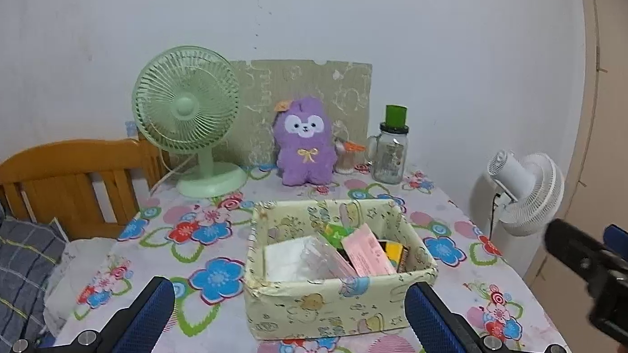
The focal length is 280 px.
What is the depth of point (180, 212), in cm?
53.6
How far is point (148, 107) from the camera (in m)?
0.456
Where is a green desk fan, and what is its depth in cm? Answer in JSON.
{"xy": [191, 120], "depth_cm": 47.3}
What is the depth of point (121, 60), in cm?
58.7
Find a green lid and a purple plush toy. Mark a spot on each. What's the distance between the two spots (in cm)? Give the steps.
Green lid: at (396, 116), depth ≈ 58.0 cm
Purple plush toy: at (305, 144), depth ≈ 61.8 cm
Difference across the image ≈ 21.8 cm
Depth difference = 61.8 - 58.0 = 3.8 cm
Total distance = √(difference across the image² + depth difference²) = √(21.8² + 3.8²) = 22.1 cm
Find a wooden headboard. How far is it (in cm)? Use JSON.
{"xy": [68, 182], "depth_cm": 70.7}
